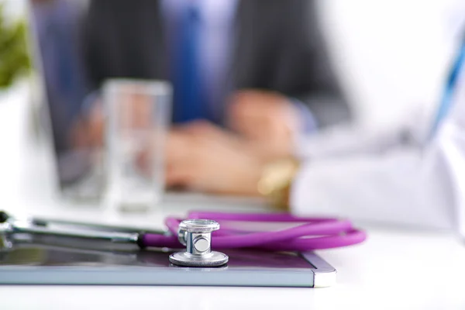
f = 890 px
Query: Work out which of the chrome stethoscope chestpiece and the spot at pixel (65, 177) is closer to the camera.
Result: The chrome stethoscope chestpiece, by the look of it.
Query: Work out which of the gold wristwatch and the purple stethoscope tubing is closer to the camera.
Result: The purple stethoscope tubing, by the look of it.
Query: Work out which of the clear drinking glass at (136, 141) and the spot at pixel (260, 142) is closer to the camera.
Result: The clear drinking glass at (136, 141), by the look of it.
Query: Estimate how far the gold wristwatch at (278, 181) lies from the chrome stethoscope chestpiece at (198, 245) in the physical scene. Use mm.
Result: My estimate is 364 mm.
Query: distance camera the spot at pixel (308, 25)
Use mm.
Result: I'd estimate 1291 mm.
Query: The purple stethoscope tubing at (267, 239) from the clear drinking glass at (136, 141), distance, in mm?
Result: About 337 mm.
